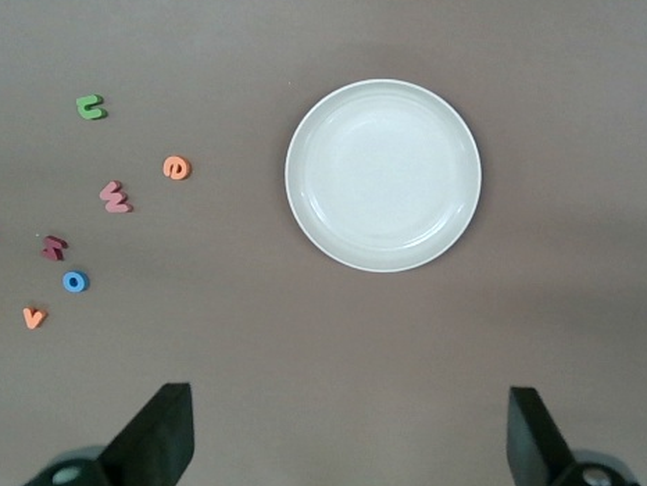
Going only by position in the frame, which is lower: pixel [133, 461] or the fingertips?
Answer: pixel [133, 461]
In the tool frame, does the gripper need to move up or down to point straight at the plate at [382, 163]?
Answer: up
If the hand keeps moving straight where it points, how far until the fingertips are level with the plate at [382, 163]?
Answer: approx. 406 millimeters
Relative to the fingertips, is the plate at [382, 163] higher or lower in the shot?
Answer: higher
